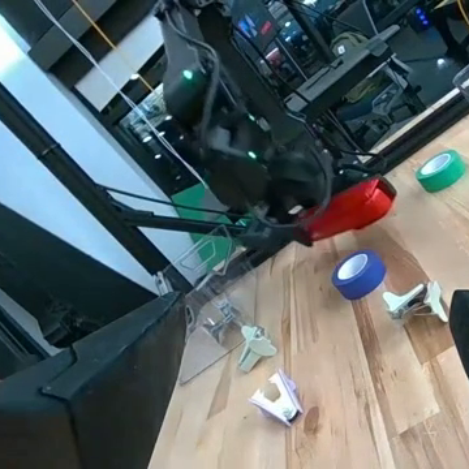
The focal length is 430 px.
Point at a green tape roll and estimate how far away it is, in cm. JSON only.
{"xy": [440, 171], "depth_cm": 55.0}
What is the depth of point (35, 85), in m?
3.300
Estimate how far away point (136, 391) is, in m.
0.078
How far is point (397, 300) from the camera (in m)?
0.399
